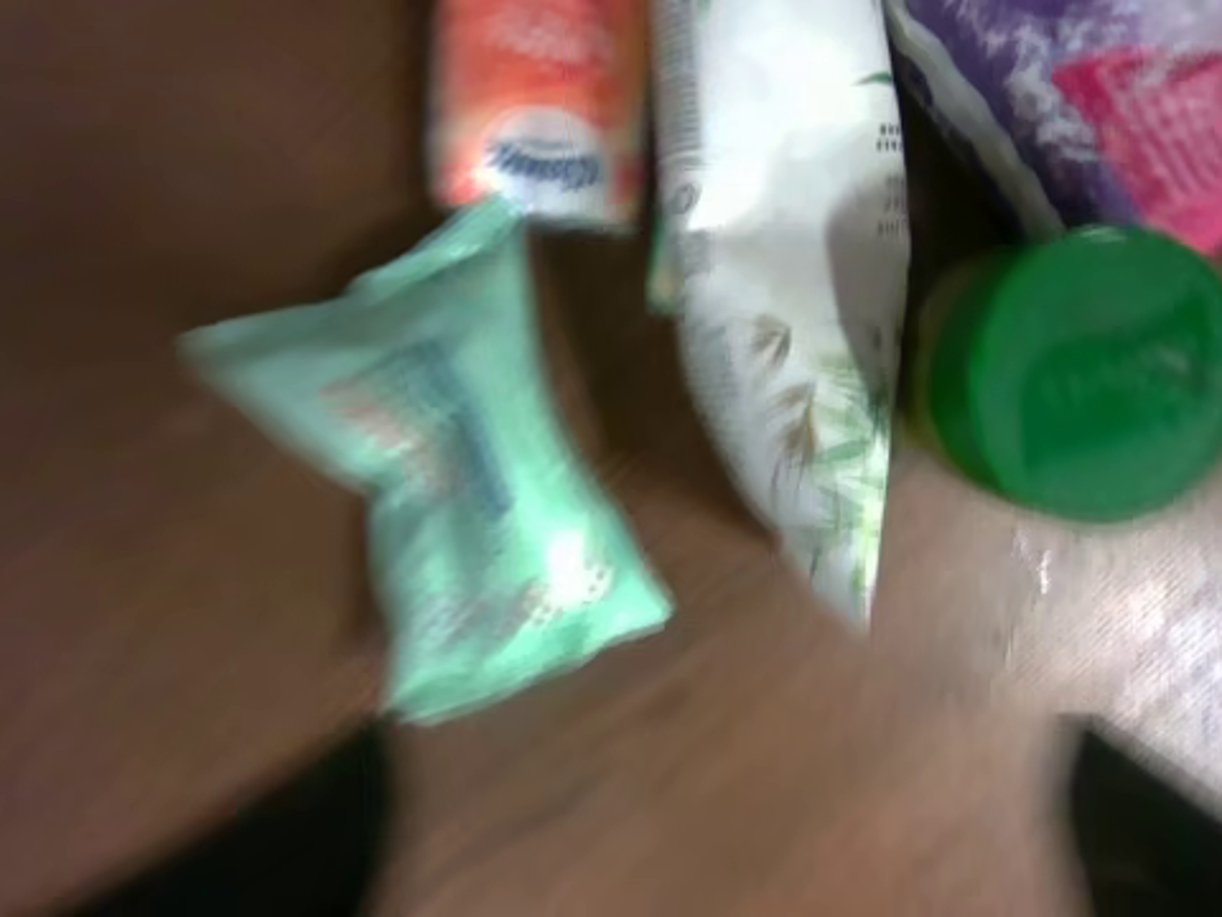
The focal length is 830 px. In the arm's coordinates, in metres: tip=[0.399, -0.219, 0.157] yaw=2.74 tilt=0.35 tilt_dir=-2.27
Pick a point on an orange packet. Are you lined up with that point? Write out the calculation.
Orange packet: pixel (540, 59)
Spot straight below the gripper: (665, 514)
Error right in the picture ≈ -0.033 m
Error up in the picture ≈ 0.125 m
Picture right, in the arm's axes = (cos(yaw), sin(yaw)) = (cos(2.74), sin(2.74)) = (-0.920, 0.391)
Picture up, in the arm's axes = (-sin(yaw), cos(yaw)) = (-0.391, -0.920)
Move = error right * picture right + error up * picture up = -0.033 * (-0.920, 0.391) + 0.125 * (-0.391, -0.920) = (-0.019, -0.128) m
New position = tip + move = (0.399, -0.219) + (-0.019, -0.128) = (0.380, -0.347) m
Distance to move = sqrt((-0.019)^2 + (-0.128)^2) = 0.129 m
Lined up (within 0.02 m)? 0.129 >= 0.02, so no
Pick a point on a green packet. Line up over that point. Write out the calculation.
Green packet: pixel (388, 378)
Spot straight below the gripper: (665, 514)
Error right in the picture ≈ -0.072 m
Error up in the picture ≈ 0.042 m
Picture right, in the arm's axes = (cos(yaw), sin(yaw)) = (cos(2.74), sin(2.74)) = (-0.920, 0.391)
Picture up, in the arm's axes = (-sin(yaw), cos(yaw)) = (-0.391, -0.920)
Move = error right * picture right + error up * picture up = -0.072 * (-0.920, 0.391) + 0.042 * (-0.391, -0.920) = (0.050, -0.067) m
New position = tip + move = (0.399, -0.219) + (0.050, -0.067) = (0.449, -0.286) m
Distance to move = sqrt(0.050^2 + (-0.067)^2) = 0.084 m
Already lined up (within 0.02 m)? 0.084 >= 0.02, so no
